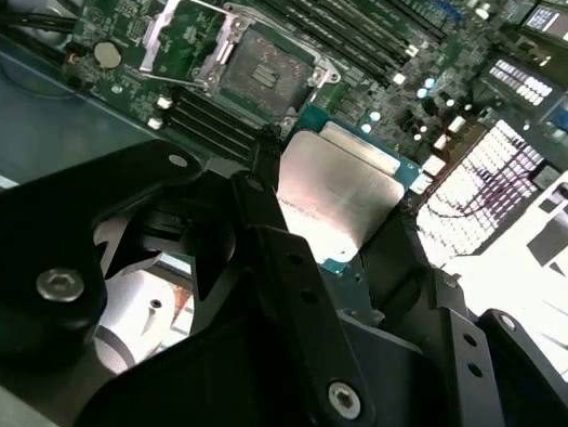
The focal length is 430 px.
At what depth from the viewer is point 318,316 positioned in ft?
0.24

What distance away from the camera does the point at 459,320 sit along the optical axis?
9.6 centimetres

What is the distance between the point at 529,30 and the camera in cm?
30.0

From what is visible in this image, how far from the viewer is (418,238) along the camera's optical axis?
5.29 inches

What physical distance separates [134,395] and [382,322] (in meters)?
0.08

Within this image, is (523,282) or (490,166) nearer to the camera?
(490,166)

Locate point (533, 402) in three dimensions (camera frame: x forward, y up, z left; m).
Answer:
(0.089, -0.041, -0.054)

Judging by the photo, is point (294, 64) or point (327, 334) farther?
point (294, 64)

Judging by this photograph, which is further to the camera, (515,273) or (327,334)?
(515,273)

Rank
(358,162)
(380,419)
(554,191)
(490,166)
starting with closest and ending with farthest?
(380,419) → (358,162) → (554,191) → (490,166)

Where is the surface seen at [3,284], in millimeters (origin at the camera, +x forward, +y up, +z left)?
(60, -10, 39)

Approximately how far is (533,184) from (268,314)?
21.9cm

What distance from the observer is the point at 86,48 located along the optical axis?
0.34 meters

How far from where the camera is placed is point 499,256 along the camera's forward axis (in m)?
0.24

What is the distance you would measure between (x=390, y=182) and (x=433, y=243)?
0.33 meters

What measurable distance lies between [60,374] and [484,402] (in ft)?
0.23

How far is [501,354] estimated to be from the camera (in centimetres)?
10.0

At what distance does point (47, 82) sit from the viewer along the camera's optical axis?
34.9cm

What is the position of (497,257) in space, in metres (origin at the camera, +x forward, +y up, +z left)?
(0.244, -0.025, -0.124)

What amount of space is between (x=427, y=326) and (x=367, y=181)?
0.05 meters

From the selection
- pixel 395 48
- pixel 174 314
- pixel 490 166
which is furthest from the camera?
pixel 174 314

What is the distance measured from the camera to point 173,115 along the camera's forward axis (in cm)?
36.2

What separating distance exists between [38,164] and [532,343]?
1.113ft
